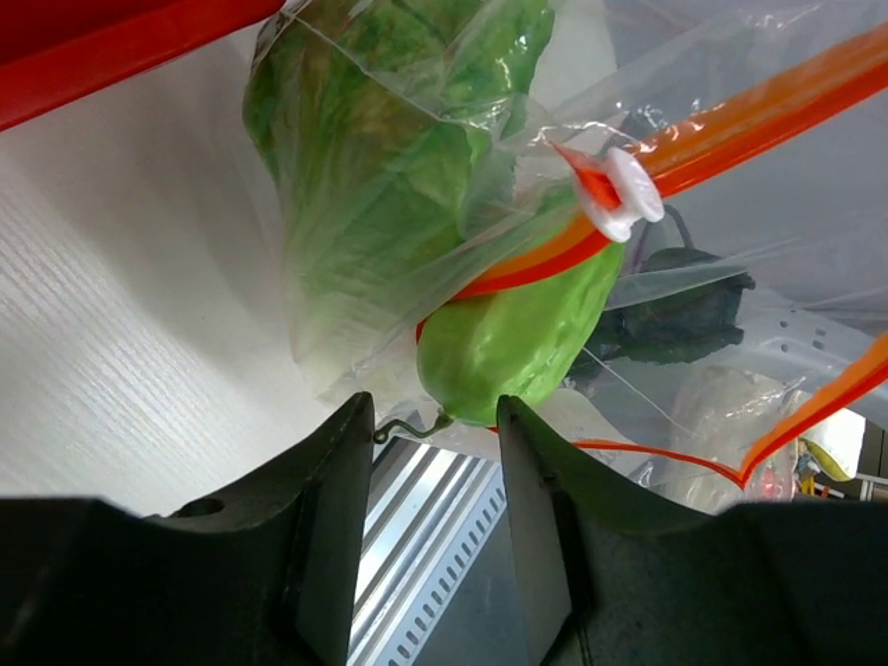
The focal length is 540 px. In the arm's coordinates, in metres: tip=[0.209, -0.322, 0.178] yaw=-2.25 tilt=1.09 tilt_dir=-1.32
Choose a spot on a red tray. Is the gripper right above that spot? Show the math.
Red tray: pixel (65, 49)
Spot straight below the gripper: (180, 358)
Error right in the picture ≈ -0.063 m
Error up in the picture ≈ 0.101 m
Picture right, in the arm's axes = (cos(yaw), sin(yaw)) = (cos(-2.25), sin(-2.25)) = (-0.628, -0.778)
Picture up, in the arm's axes = (-sin(yaw), cos(yaw)) = (0.778, -0.628)
Move = error right × picture right + error up × picture up = -0.063 × (-0.628, -0.778) + 0.101 × (0.778, -0.628) = (0.118, -0.014) m
Target = tip + move = (0.209, -0.322) + (0.118, -0.014) = (0.327, -0.336) m
Distance to move = √(0.118² + (-0.014)²) = 0.119 m
Lined up (within 0.02 m)? 0.119 ≥ 0.02, so no
